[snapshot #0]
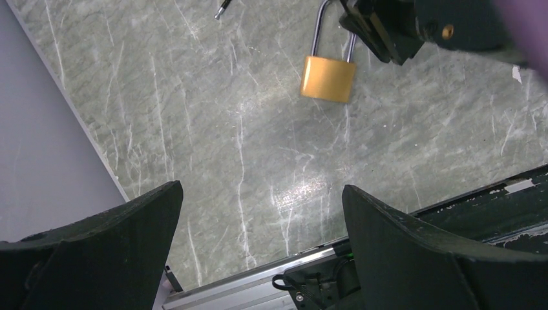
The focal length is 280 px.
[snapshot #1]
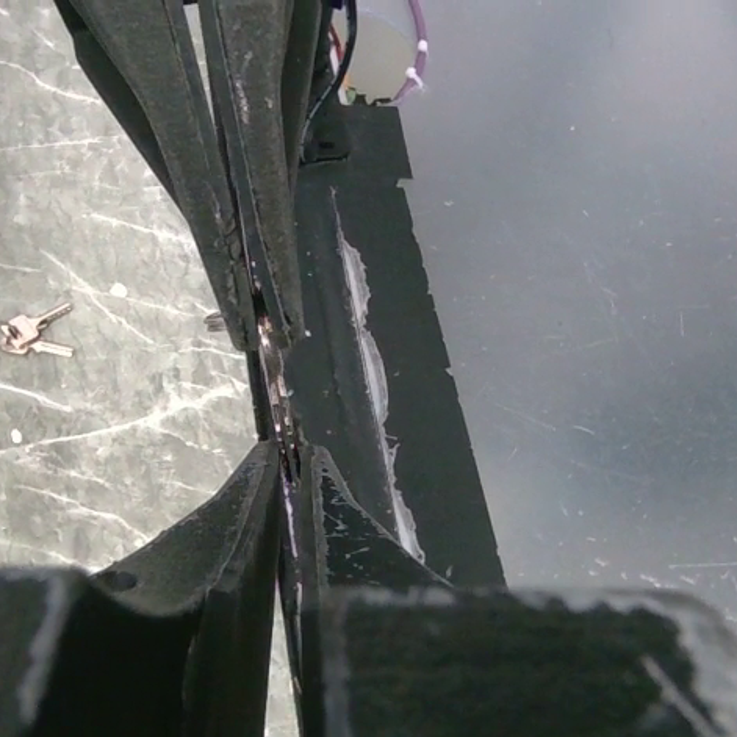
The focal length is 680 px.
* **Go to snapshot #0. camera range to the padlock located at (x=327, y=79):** 12 in.
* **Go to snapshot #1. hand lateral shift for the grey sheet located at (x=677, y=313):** 10 in right.
